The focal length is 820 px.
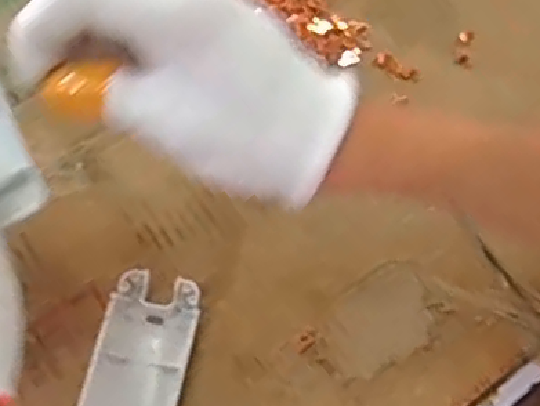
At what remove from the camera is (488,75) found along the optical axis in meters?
0.49

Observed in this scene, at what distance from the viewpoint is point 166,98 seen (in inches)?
11.93

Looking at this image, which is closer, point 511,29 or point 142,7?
point 142,7

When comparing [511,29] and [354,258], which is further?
[511,29]

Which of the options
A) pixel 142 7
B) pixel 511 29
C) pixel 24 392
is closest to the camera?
pixel 142 7

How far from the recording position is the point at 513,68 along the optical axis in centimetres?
48.9

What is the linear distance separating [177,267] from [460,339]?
6.00 inches

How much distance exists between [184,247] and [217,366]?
0.07 m

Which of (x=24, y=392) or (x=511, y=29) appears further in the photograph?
(x=511, y=29)

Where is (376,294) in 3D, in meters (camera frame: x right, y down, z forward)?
(0.056, 0.048, 0.441)

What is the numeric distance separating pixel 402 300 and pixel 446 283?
0.03 meters

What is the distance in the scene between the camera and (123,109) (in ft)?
1.00

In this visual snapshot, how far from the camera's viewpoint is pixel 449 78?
485mm

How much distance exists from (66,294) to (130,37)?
0.610 ft

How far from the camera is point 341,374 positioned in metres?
0.43

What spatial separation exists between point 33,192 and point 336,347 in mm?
176

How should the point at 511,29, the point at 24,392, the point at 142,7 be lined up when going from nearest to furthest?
the point at 142,7, the point at 24,392, the point at 511,29

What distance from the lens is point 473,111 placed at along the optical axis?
47.7 centimetres

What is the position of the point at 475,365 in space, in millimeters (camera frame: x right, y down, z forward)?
(105, 82, 427)

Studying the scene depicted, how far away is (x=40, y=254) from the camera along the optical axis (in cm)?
44.8

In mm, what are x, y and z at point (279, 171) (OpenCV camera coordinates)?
(4, -12, 311)

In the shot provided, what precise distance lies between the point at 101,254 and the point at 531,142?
9.86 inches

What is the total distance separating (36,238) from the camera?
1.481ft
